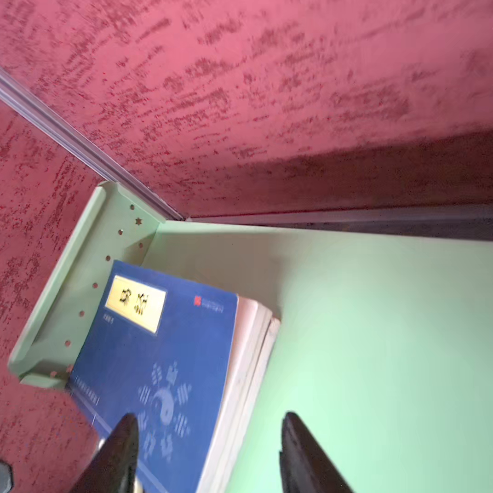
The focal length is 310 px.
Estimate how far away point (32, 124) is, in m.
0.619
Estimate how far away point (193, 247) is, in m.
0.321
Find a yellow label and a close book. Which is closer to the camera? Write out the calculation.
Yellow label: at (134, 300), depth ≈ 28.2 cm
Close book: at (171, 363), depth ≈ 22.5 cm
Compare the depths: 22.5 < 28.2
Closer: close book
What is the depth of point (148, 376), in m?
0.237
